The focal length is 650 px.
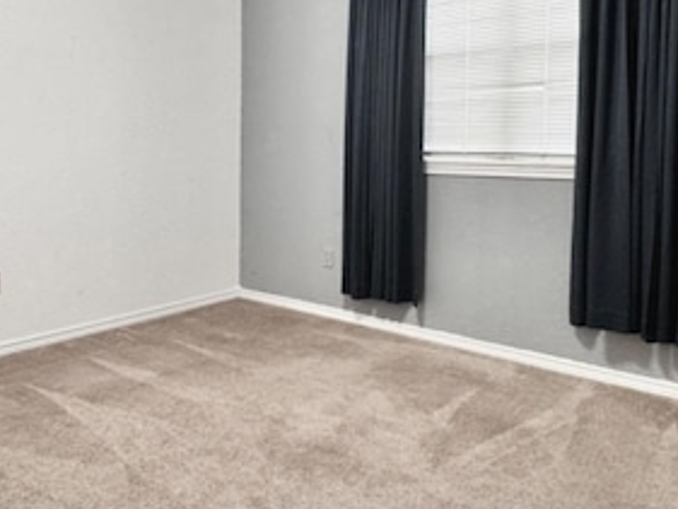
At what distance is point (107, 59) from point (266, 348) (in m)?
1.86

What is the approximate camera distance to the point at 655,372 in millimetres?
2961

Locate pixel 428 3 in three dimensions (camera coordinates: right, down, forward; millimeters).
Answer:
(480, -1382, 3424)

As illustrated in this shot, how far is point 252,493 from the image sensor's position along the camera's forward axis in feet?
6.76

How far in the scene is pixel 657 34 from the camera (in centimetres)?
269

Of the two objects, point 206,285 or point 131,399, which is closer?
point 131,399

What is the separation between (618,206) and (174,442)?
2.07m

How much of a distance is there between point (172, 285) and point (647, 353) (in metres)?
2.67

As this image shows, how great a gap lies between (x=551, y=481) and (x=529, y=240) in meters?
1.34

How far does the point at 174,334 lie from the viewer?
3689 mm

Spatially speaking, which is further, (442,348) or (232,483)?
(442,348)

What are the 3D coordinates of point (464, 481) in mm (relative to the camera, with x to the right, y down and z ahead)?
(385, 695, 2181)

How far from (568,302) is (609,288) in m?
0.23

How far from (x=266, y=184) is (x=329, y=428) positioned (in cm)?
216

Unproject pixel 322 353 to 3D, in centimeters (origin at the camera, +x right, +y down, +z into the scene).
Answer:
(-10, 48, 340)

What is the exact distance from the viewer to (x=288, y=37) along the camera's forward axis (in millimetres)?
4048

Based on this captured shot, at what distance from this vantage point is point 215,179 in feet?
14.1

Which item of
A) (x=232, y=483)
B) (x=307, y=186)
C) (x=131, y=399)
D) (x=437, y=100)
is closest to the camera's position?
(x=232, y=483)

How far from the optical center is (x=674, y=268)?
2.77 metres

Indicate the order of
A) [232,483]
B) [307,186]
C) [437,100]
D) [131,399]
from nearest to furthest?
[232,483], [131,399], [437,100], [307,186]

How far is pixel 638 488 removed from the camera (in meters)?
2.18

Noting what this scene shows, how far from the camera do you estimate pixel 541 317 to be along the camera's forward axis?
3244 millimetres

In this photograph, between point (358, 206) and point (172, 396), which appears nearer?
point (172, 396)
